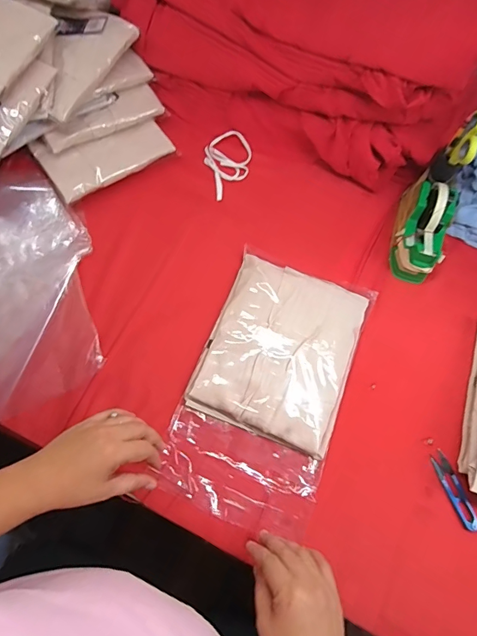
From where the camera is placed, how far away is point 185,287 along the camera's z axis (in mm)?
678

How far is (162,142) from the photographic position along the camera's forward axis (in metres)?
0.735

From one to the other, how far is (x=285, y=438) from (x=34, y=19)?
2.487ft

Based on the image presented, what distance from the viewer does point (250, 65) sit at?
2.240ft

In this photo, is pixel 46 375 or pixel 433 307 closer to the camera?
pixel 46 375

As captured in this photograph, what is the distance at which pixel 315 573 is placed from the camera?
461mm

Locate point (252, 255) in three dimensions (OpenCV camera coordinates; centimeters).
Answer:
(2.1, -10.1, 67.3)

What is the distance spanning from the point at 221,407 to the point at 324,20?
56.4 cm

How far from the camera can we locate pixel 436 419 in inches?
24.91

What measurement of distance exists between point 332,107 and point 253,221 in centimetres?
21.6

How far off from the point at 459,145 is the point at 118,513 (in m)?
1.223

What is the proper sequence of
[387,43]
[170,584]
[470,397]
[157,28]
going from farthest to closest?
[170,584] > [157,28] > [470,397] > [387,43]

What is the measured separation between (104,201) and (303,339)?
398 mm

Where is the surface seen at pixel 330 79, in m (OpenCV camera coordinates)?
(0.138, -0.359, 0.632)

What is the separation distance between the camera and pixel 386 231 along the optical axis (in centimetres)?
73.0

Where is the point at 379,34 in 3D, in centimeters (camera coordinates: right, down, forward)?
(18.8, -37.9, 56.3)

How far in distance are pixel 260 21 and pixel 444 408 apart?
0.644m

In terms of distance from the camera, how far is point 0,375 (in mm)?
603

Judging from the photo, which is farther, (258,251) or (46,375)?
(258,251)

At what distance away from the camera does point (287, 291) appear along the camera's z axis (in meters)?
0.634

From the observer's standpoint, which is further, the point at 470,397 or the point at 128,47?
the point at 128,47

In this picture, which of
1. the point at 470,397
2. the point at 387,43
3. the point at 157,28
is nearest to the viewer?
the point at 387,43

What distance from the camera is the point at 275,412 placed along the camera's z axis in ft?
1.906
